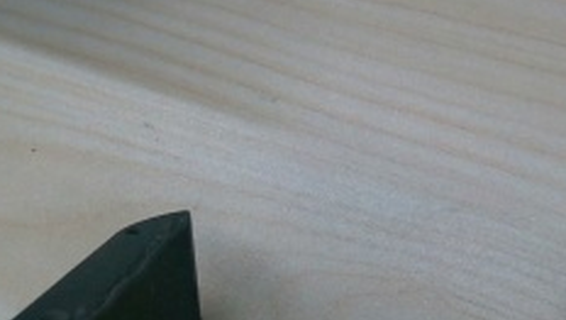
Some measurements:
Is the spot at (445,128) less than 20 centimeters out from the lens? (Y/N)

Y

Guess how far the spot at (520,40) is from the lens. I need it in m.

0.129 meters

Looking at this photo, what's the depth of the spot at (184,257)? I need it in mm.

85 millimeters

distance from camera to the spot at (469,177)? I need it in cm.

11.0 centimeters

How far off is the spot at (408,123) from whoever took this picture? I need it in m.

0.120 meters

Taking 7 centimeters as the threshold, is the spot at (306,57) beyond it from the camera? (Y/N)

Y

